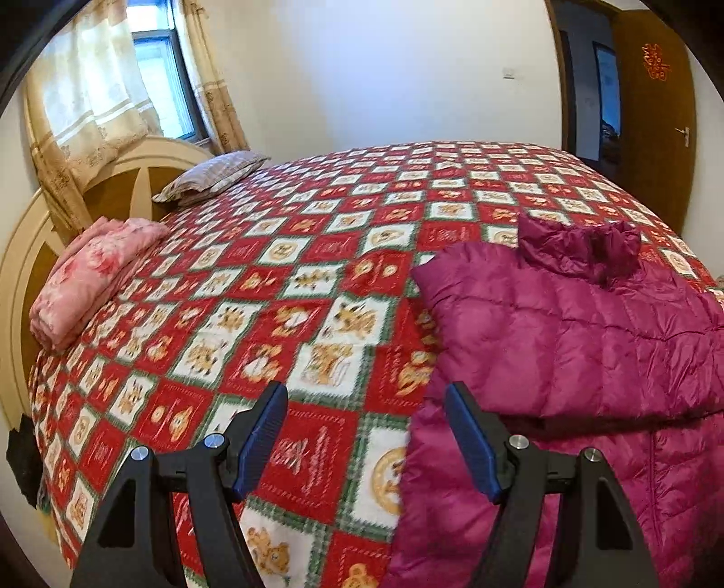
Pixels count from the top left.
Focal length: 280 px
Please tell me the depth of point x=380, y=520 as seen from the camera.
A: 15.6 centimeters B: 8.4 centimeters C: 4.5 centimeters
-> A
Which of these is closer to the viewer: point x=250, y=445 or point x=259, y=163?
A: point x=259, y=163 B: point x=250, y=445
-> B
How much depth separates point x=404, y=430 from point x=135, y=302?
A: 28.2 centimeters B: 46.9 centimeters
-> A
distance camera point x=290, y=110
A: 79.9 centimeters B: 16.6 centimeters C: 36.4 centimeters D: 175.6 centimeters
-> D
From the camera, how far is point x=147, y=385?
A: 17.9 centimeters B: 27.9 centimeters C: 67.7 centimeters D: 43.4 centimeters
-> B
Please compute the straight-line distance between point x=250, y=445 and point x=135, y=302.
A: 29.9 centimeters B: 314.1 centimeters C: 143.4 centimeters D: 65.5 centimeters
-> D
